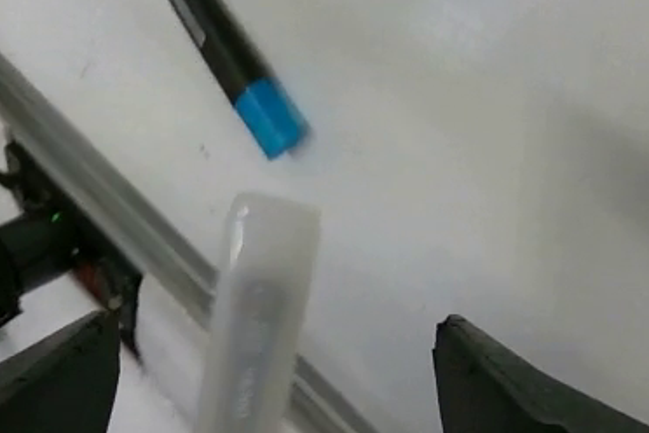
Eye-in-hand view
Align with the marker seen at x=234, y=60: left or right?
left
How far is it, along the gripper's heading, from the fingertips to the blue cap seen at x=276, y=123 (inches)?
6.9 inches
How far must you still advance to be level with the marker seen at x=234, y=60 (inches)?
7.8 inches
